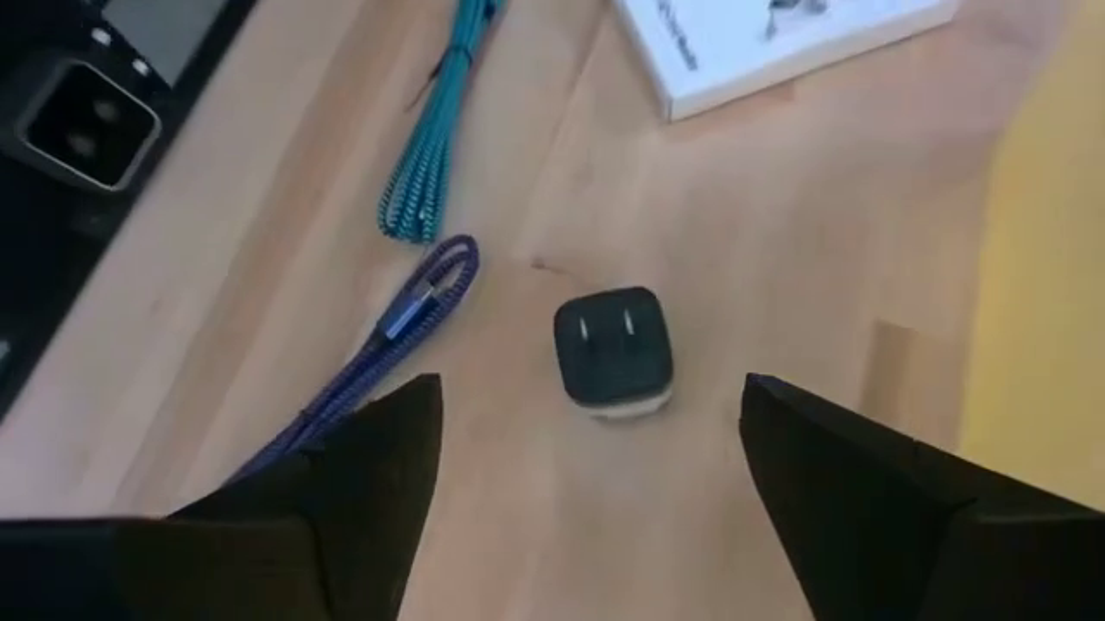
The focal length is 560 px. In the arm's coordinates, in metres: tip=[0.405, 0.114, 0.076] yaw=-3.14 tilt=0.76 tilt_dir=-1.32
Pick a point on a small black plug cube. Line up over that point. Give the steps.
Small black plug cube: pixel (615, 351)
Going straight down, the gripper lands at: (637, 456)
Error right in the picture ~ -0.002 m
Error up in the picture ~ 0.025 m
Picture right, in the arm's axes = (cos(yaw), sin(yaw)) = (cos(-3.14), sin(-3.14)) = (-1.000, -0.002)
Picture up, in the arm's axes = (-sin(yaw), cos(yaw)) = (0.002, -1.000)
Move = error right * picture right + error up * picture up = -0.002 * (-1.000, -0.002) + 0.025 * (0.002, -1.000) = (0.002, -0.025) m
Target = tip + move = (0.405, 0.114) + (0.002, -0.025) = (0.407, 0.089) m
Length of the move = sqrt(0.002**2 + (-0.025)**2) = 0.025 m
Lined up before moving (within 0.02 m)? 0.025 >= 0.02, so no
